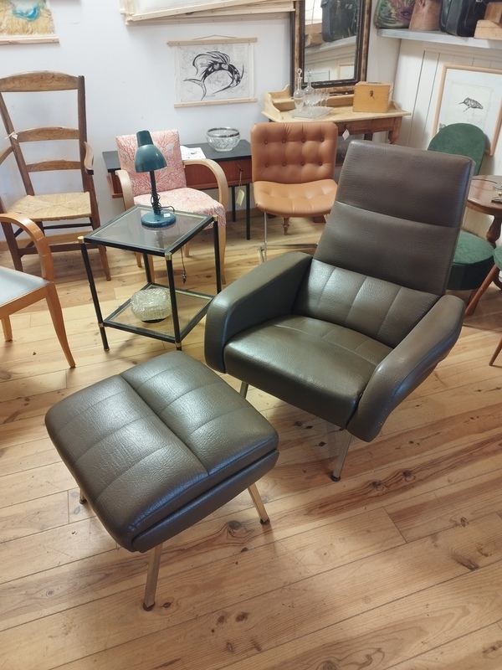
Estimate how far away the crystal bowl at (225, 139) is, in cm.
313.2
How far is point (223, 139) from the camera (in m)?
3.075
